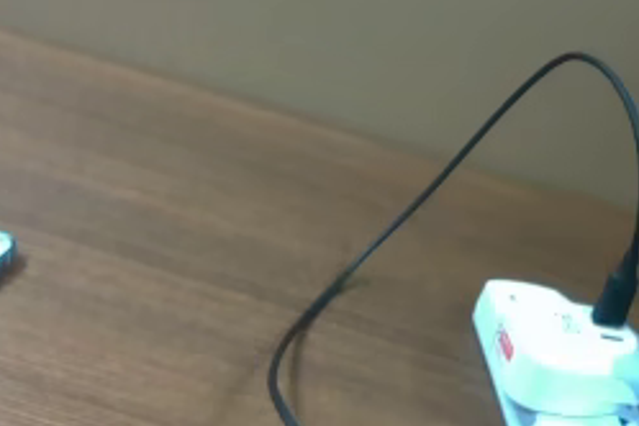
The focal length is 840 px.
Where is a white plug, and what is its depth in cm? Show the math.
Location: (573, 368)
Opposite edges: (532, 408), (583, 305)
Span in pixels = sqrt((583 - 532)**2 + (408 - 305)**2) = 115 px
True span ~ 5.4 cm
Depth = focal length * true span / span in pixels = 840 * 5.4 / 115 = 39.4 cm
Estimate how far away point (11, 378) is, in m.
0.336
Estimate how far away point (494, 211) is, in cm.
59.3
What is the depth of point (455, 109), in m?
0.640
